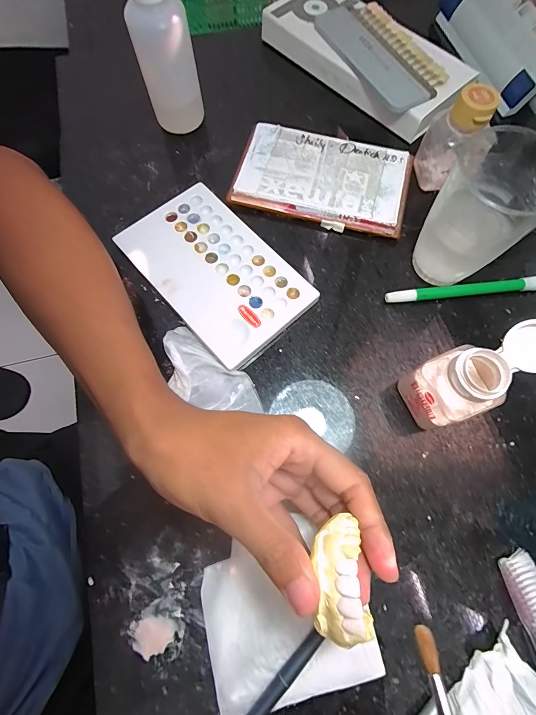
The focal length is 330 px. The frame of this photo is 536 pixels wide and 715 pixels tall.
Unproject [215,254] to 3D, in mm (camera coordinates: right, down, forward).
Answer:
(-43, -85, 271)

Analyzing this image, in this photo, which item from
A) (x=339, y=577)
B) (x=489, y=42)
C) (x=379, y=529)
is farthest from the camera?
(x=489, y=42)

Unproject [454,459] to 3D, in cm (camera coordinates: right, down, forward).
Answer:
(13.0, 7.1, 23.0)

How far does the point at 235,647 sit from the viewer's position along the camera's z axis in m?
0.19

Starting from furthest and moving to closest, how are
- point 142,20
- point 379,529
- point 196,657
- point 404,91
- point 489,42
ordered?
1. point 489,42
2. point 404,91
3. point 142,20
4. point 196,657
5. point 379,529

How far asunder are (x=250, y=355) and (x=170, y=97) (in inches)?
9.56

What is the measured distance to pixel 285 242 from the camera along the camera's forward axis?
0.945 ft

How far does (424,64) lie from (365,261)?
8.18 inches

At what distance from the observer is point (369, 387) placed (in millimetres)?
248

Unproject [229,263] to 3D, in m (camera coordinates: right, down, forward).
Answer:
(-0.031, -0.076, 0.269)

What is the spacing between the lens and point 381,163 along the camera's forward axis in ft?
0.98

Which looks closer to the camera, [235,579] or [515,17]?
[235,579]

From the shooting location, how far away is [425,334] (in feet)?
0.85

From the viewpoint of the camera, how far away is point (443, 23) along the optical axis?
0.37m

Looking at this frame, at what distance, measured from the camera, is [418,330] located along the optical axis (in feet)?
0.85

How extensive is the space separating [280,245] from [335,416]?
0.502 feet

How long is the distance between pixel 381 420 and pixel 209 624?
0.551 ft

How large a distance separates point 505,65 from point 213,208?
0.33 m

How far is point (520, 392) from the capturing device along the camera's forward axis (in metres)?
0.24

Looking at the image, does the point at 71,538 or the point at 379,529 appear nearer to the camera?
the point at 379,529

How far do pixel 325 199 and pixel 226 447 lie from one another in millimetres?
227

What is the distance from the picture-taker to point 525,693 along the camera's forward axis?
17.9 cm

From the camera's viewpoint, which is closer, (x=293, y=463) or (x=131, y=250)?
(x=293, y=463)
